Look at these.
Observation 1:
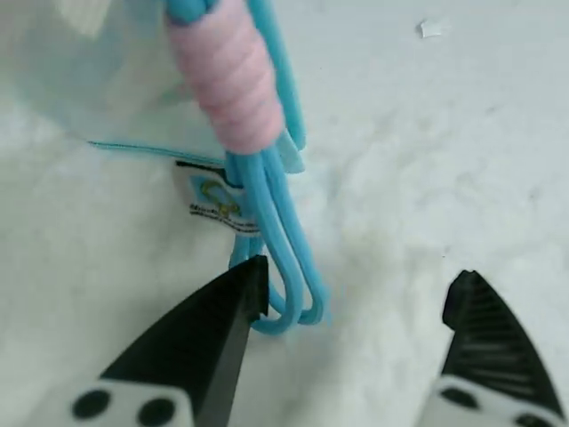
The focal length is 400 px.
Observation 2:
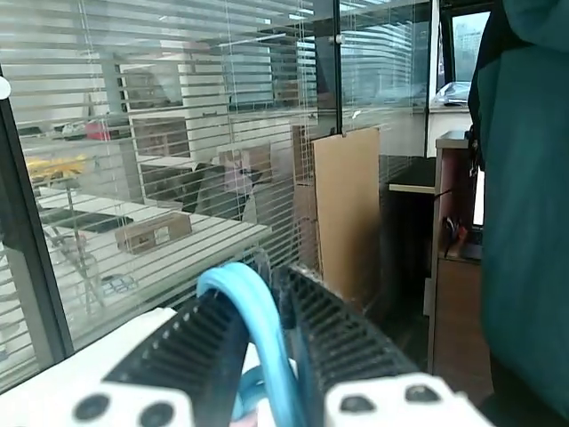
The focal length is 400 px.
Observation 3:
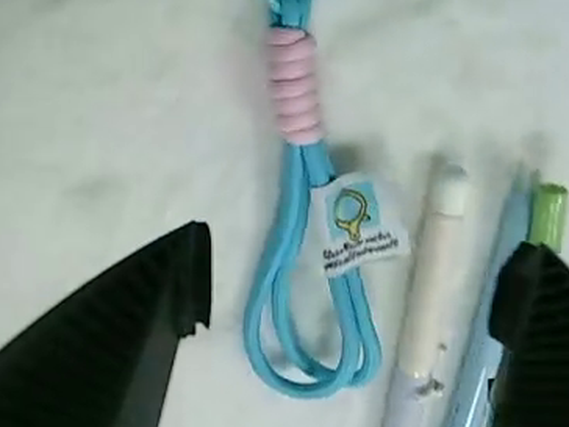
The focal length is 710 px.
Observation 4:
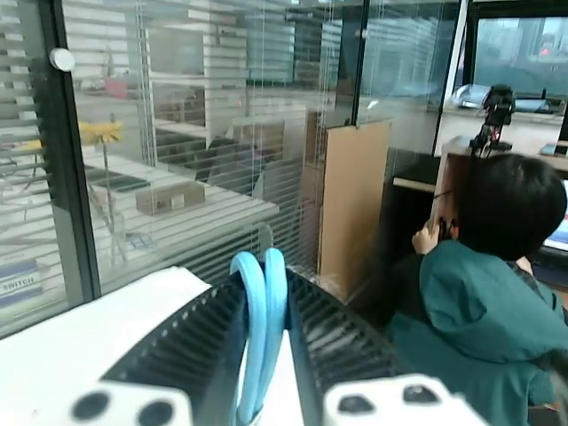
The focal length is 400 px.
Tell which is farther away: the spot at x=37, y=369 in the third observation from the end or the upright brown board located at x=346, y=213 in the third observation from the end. the upright brown board located at x=346, y=213 in the third observation from the end
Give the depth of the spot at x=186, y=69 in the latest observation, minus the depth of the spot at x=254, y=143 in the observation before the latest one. 0.636 m
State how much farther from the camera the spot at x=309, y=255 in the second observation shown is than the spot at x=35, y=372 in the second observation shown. about 0.639 m
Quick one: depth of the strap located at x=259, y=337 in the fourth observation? about 0.118 m
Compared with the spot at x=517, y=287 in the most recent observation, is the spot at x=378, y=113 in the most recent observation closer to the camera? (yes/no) no
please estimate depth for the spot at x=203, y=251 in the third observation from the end about 0.961 m
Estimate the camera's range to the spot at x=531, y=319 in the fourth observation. about 0.791 m
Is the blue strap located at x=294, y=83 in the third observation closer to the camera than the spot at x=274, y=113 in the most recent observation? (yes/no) yes
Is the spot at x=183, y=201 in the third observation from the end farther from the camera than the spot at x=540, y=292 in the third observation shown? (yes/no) yes
